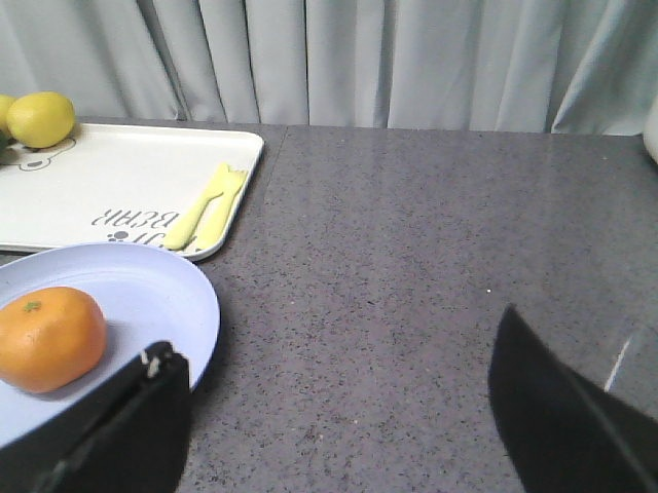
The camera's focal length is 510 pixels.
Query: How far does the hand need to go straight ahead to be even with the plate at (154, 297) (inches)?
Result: 11.3 inches
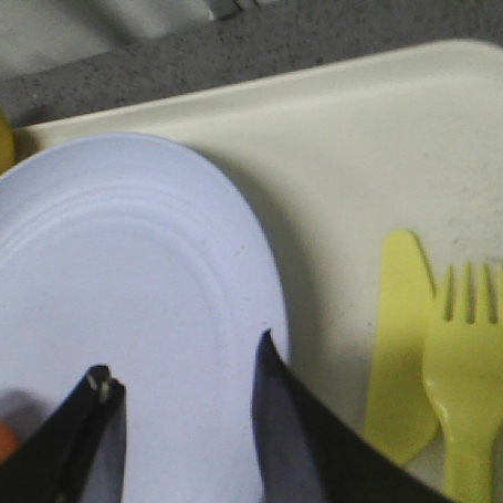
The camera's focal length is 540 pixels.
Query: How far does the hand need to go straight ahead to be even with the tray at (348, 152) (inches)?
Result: 4.7 inches
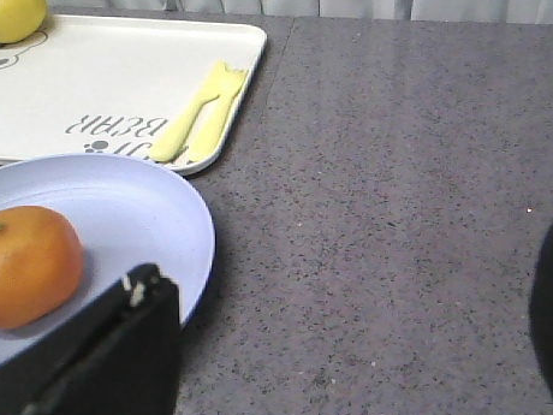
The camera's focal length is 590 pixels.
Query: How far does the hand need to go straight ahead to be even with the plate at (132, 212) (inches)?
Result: 11.4 inches
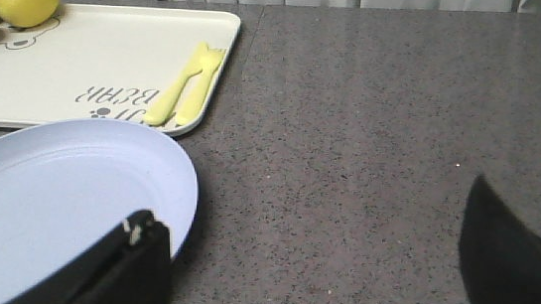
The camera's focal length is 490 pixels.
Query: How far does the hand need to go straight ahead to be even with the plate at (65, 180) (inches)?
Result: 10.9 inches
